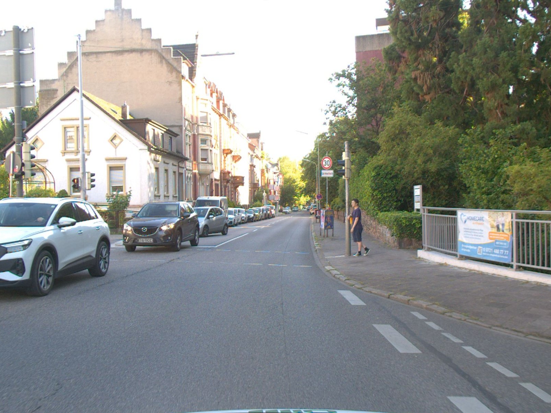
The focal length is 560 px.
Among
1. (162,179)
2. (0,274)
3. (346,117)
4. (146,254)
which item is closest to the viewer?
(0,274)

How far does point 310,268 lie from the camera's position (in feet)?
46.6

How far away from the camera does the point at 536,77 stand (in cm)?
2610

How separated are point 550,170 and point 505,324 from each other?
6.66 metres

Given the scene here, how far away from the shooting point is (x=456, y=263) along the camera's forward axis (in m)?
13.3

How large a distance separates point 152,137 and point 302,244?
23.9 metres

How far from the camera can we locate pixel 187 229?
1975 cm

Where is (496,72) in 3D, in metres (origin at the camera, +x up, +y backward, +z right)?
(5.64, -24.64, 9.71)

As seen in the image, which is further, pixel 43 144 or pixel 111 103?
pixel 111 103

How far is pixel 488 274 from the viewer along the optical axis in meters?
11.6

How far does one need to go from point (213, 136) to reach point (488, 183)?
179 ft

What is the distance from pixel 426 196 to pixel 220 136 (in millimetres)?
53251

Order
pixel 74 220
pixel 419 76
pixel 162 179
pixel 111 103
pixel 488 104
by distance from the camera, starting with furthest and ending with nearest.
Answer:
pixel 111 103 > pixel 162 179 > pixel 419 76 > pixel 488 104 > pixel 74 220

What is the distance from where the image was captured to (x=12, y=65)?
18019mm

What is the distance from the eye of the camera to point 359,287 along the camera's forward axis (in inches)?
434

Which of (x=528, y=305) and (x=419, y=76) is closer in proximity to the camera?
(x=528, y=305)

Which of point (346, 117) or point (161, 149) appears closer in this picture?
point (346, 117)

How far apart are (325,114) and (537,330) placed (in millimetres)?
29342

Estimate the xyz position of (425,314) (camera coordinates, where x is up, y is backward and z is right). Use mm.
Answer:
(-1544, -8429, 2259)

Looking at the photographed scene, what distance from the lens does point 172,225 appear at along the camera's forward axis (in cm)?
1847

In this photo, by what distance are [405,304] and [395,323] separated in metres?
1.74

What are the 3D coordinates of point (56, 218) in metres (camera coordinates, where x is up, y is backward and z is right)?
(-0.20, -9.98, -3.96)

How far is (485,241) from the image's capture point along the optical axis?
12.4m
